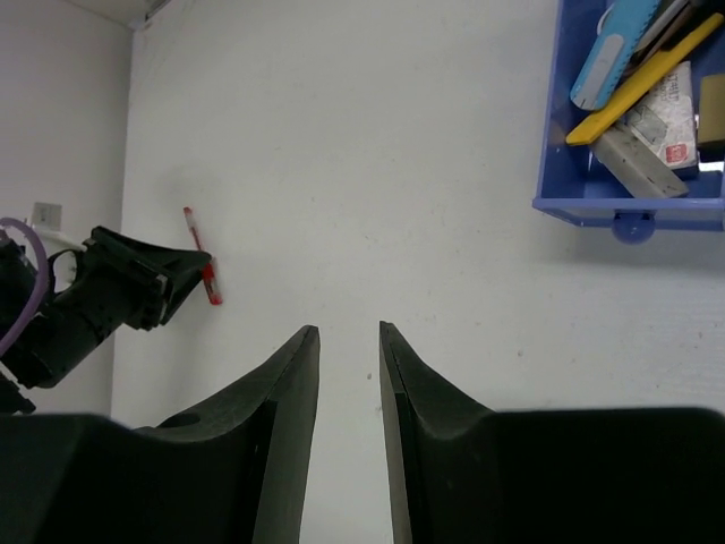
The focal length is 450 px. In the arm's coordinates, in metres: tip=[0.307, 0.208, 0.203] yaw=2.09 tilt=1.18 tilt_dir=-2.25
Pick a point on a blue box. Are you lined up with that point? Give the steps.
Blue box: pixel (564, 187)
Going straight down, the gripper lands at: (542, 338)
Error right in the picture ≈ 0.034 m
Error up in the picture ≈ 0.078 m
Picture right, in the arm's axes = (cos(yaw), sin(yaw)) = (cos(2.09), sin(2.09)) = (-0.496, 0.868)
Picture up, in the arm's axes = (-sin(yaw), cos(yaw)) = (-0.868, -0.496)
Move = error right · picture right + error up · picture up = 0.034 · (-0.496, 0.868) + 0.078 · (-0.868, -0.496) = (-0.085, -0.009) m
Target = tip + move = (0.307, 0.208) + (-0.085, -0.009) = (0.222, 0.199) m
Length of the move = √((-0.085)² + (-0.009)²) = 0.085 m
Lined up (within 0.02 m)? 0.085 ≥ 0.02, so no
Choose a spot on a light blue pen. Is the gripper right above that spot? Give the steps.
Light blue pen: pixel (628, 22)
Going straight down, the gripper lands at: (542, 338)
Error right in the picture ≈ 0.076 m
Error up in the picture ≈ 0.142 m
Picture right, in the arm's axes = (cos(yaw), sin(yaw)) = (cos(2.09), sin(2.09)) = (-0.496, 0.868)
Picture up, in the arm's axes = (-sin(yaw), cos(yaw)) = (-0.868, -0.496)
Move = error right · picture right + error up · picture up = 0.076 · (-0.496, 0.868) + 0.142 · (-0.868, -0.496) = (-0.161, -0.004) m
Target = tip + move = (0.307, 0.208) + (-0.161, -0.004) = (0.146, 0.204) m
Length of the move = √((-0.161)² + (-0.004)²) = 0.161 m
Lined up (within 0.02 m)? 0.161 ≥ 0.02, so no
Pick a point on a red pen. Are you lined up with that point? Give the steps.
Red pen: pixel (210, 274)
Going straight down, the gripper lands at: (542, 338)
Error right in the picture ≈ -0.377 m
Error up in the picture ≈ 0.084 m
Picture right, in the arm's axes = (cos(yaw), sin(yaw)) = (cos(2.09), sin(2.09)) = (-0.496, 0.868)
Picture up, in the arm's axes = (-sin(yaw), cos(yaw)) = (-0.868, -0.496)
Move = error right · picture right + error up · picture up = -0.377 · (-0.496, 0.868) + 0.084 · (-0.868, -0.496) = (0.114, -0.369) m
Target = tip + move = (0.307, 0.208) + (0.114, -0.369) = (0.421, -0.161) m
Length of the move = √(0.114² + (-0.369)²) = 0.386 m
Lined up (within 0.02 m)? 0.386 ≥ 0.02, so no
